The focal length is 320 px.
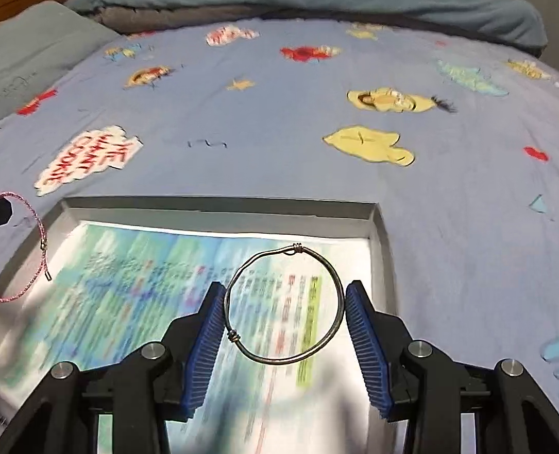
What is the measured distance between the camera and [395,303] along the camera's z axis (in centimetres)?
15.2

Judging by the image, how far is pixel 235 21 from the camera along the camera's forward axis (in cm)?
88.6

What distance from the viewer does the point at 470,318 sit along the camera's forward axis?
0.175 meters

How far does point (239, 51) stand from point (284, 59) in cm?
13.5

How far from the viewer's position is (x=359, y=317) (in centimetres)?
10.3

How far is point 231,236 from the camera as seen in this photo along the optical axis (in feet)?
0.810

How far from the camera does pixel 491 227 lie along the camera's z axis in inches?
8.93

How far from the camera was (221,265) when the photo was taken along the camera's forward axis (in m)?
0.228

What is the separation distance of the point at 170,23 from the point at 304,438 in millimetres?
1172

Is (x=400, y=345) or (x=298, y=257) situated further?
(x=298, y=257)

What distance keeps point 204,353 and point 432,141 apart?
339mm

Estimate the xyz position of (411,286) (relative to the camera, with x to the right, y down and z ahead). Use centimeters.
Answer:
(8.9, 4.1, 19.9)

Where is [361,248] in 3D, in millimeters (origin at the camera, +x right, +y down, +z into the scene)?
(59, 16, 224)

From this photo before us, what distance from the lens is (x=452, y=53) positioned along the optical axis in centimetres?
58.9

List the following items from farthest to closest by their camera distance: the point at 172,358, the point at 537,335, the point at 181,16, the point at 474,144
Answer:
1. the point at 181,16
2. the point at 474,144
3. the point at 537,335
4. the point at 172,358

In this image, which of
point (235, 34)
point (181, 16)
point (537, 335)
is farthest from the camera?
point (181, 16)

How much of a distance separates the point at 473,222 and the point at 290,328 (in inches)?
6.94

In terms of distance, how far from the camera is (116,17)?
902 mm

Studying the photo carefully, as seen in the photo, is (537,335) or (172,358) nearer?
(172,358)

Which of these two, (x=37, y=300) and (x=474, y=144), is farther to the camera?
(x=474, y=144)

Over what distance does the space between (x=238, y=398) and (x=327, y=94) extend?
0.409 meters

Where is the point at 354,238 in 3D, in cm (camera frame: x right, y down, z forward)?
(5.5, 0.9, 23.0)
